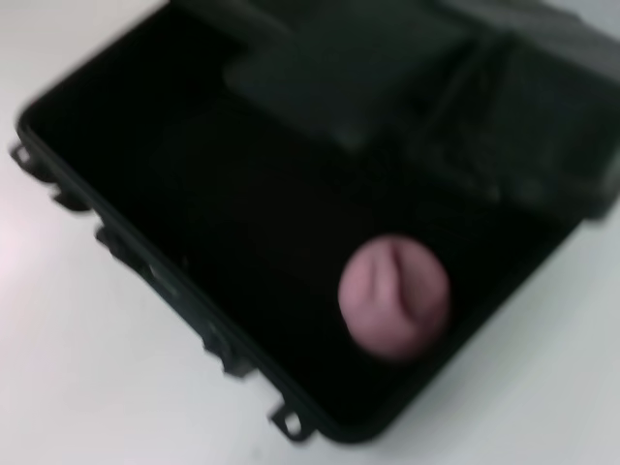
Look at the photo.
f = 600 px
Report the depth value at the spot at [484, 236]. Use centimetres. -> 36.3 cm.
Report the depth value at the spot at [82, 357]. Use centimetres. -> 37.2 cm.
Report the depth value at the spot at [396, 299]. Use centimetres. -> 29.4 cm.
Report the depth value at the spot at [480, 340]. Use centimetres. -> 34.6 cm.
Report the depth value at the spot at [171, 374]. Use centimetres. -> 35.9 cm.
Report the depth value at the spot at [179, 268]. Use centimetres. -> 29.0 cm.
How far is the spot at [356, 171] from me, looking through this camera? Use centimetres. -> 39.6 cm.
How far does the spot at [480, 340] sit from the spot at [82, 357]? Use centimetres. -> 23.8 cm.
